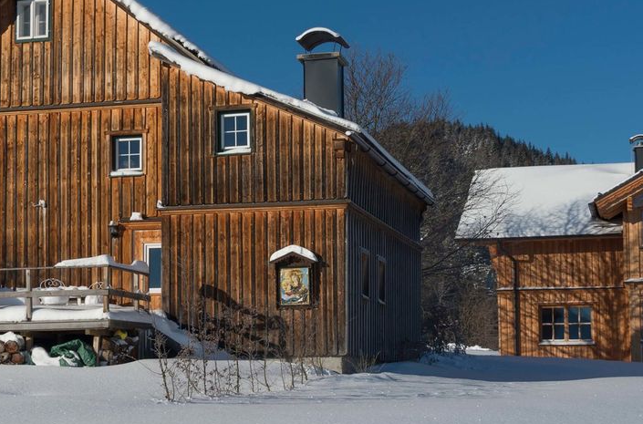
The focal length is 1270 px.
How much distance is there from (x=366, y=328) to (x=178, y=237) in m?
3.81

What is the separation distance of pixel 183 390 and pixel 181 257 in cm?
707

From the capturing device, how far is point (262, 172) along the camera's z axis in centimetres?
2152

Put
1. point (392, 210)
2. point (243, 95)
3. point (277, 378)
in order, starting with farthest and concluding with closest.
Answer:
point (392, 210) > point (243, 95) > point (277, 378)

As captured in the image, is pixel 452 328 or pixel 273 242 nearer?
pixel 273 242

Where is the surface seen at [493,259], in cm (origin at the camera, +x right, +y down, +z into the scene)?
(465, 127, 3470)

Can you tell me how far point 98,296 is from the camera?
20242 mm

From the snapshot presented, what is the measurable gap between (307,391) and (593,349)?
2032cm

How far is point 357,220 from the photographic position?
22468 millimetres

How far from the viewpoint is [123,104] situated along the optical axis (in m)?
22.8

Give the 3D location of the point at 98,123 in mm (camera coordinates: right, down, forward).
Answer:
(-4041, -1604, 22958)

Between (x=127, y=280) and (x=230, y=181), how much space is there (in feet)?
8.73

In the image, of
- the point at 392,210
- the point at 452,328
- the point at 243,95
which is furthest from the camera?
the point at 452,328

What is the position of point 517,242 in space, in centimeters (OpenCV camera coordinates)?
(525, 80, 3441)

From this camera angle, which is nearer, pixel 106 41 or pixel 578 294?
pixel 106 41

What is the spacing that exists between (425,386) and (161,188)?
6982 millimetres

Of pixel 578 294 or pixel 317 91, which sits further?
pixel 578 294

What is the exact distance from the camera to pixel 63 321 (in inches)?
777

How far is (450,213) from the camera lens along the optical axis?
40728 mm

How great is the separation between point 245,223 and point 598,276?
15.2m

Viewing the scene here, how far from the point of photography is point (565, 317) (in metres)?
34.3

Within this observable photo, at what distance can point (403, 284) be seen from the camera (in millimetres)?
27229

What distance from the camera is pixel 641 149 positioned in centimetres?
3614
